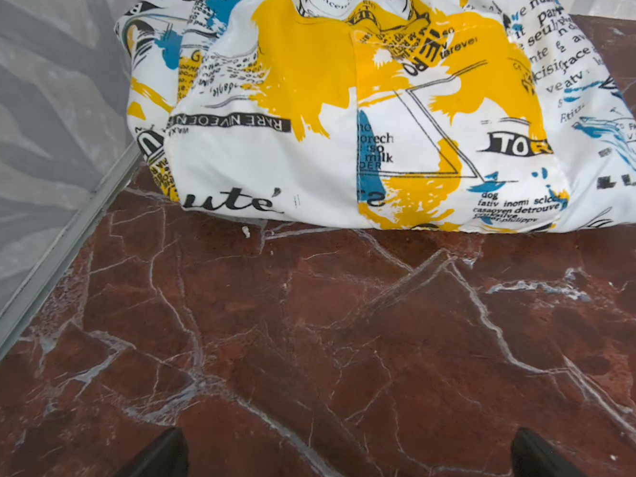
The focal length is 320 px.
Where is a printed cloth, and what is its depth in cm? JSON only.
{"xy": [365, 103], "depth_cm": 15.9}
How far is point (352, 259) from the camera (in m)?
0.195
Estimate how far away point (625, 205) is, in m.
0.170
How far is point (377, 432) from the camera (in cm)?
15.1
